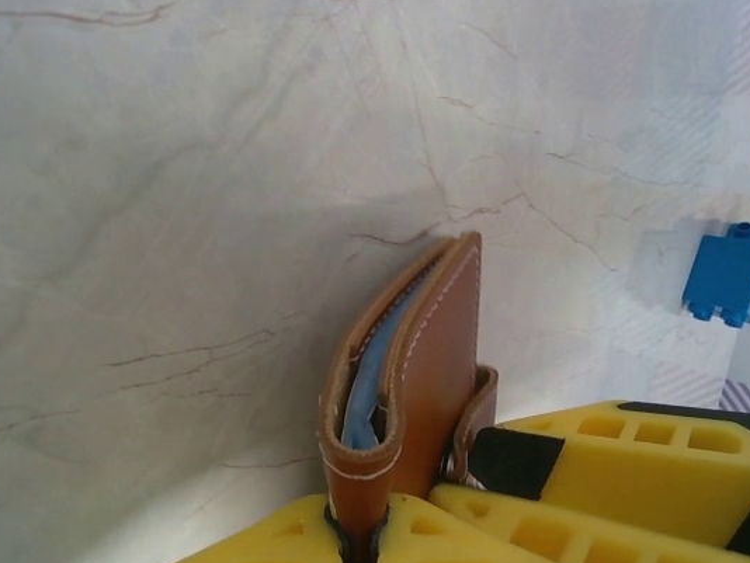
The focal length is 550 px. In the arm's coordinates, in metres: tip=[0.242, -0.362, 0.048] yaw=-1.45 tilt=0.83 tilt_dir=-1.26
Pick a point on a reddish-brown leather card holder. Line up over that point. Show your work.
Reddish-brown leather card holder: at (427, 364)
Where the gripper would land: (254, 468)
Error right in the picture ≈ 0.022 m
Error up in the picture ≈ 0.023 m
Picture right, in the arm's axes = (cos(yaw), sin(yaw)) = (cos(-1.45), sin(-1.45)) = (0.121, -0.993)
Picture up, in the arm's axes = (-sin(yaw), cos(yaw)) = (0.993, 0.121)
Move = error right × picture right + error up × picture up = 0.022 × (0.121, -0.993) + 0.023 × (0.993, 0.121) = (0.026, -0.019) m
Goal = tip + move = (0.242, -0.362) + (0.026, -0.019) = (0.268, -0.381) m
Length of the move = √(0.026² + (-0.019)²) = 0.032 m
Lined up already (within 0.02 m)? 0.032 ≥ 0.02, so no
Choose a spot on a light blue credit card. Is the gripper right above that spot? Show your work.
Light blue credit card: at (371, 378)
Where the gripper would land: (254, 468)
Error right in the picture ≈ 0.006 m
Error up in the picture ≈ 0.025 m
Picture right, in the arm's axes = (cos(yaw), sin(yaw)) = (cos(-1.45), sin(-1.45)) = (0.121, -0.993)
Picture up, in the arm's axes = (-sin(yaw), cos(yaw)) = (0.993, 0.121)
Move = error right × picture right + error up × picture up = 0.006 × (0.121, -0.993) + 0.025 × (0.993, 0.121) = (0.026, -0.003) m
Goal = tip + move = (0.242, -0.362) + (0.026, -0.003) = (0.268, -0.365) m
Length of the move = √(0.026² + (-0.003)²) = 0.026 m
Lined up (within 0.02 m)? 0.026 ≥ 0.02, so no
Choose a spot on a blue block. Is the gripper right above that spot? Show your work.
Blue block: at (736, 273)
Where the gripper would land: (254, 468)
Error right in the picture ≈ 0.293 m
Error up in the picture ≈ -0.004 m
Picture right, in the arm's axes = (cos(yaw), sin(yaw)) = (cos(-1.45), sin(-1.45)) = (0.121, -0.993)
Picture up, in the arm's axes = (-sin(yaw), cos(yaw)) = (0.993, 0.121)
Move = error right × picture right + error up × picture up = 0.293 × (0.121, -0.993) + (-0.004) × (0.993, 0.121) = (0.031, -0.291) m
Goal = tip + move = (0.242, -0.362) + (0.031, -0.291) = (0.273, -0.653) m
Length of the move = √(0.031² + (-0.291)²) = 0.293 m
Lined up (within 0.02 m)? 0.293 ≥ 0.02, so no
